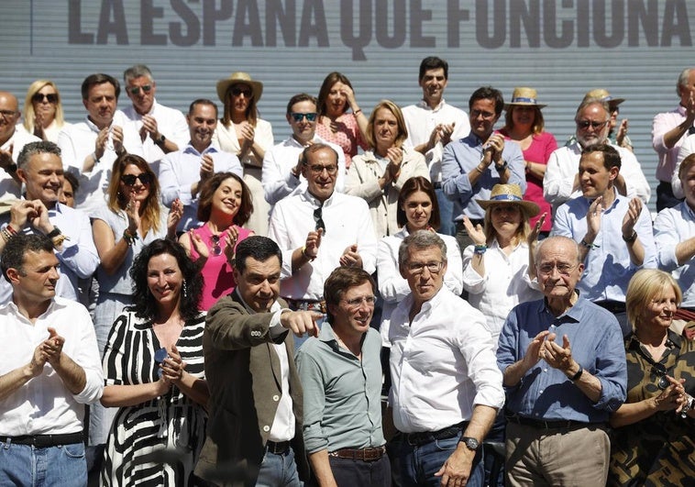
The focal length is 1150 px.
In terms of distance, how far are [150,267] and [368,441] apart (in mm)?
1441

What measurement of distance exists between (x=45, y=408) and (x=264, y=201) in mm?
3678

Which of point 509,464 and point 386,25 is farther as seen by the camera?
point 386,25

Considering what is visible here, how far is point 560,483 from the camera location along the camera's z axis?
5.68 metres

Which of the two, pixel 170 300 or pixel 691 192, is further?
pixel 691 192

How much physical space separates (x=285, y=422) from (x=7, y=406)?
1365 mm

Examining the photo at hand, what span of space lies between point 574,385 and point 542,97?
21.1ft

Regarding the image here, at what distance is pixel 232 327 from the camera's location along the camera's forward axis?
486 cm

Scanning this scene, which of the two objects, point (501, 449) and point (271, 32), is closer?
point (501, 449)

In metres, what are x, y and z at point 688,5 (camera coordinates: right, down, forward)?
(3.46, -2.42, 11.68)

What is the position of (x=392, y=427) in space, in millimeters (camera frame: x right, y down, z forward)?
(243, 989, 6172)

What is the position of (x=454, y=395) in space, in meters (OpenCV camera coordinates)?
(0.53, 0.76, 5.73)

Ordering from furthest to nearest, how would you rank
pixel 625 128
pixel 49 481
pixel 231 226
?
pixel 625 128 → pixel 231 226 → pixel 49 481

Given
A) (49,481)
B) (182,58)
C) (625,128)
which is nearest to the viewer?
(49,481)

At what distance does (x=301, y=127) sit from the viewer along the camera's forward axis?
8.68m

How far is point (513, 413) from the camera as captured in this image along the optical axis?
588cm

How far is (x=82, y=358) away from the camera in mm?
5684

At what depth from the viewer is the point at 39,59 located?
11570 millimetres

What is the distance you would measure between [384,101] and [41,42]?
4.51 m

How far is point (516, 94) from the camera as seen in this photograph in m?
9.33

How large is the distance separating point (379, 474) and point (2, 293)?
275cm

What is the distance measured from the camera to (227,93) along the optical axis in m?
9.27

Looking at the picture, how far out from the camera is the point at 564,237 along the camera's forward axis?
597 cm
